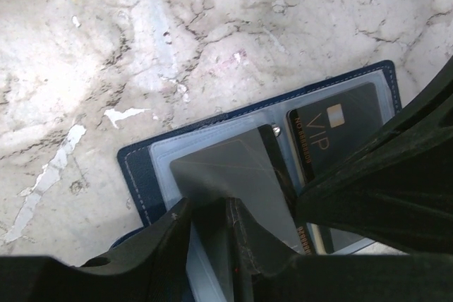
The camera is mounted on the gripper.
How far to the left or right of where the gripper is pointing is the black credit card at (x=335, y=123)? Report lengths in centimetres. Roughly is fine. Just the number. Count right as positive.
7

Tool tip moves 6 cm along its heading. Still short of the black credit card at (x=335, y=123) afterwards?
No

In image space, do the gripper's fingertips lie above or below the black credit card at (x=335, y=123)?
Below

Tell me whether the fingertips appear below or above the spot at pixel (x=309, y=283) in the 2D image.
Above

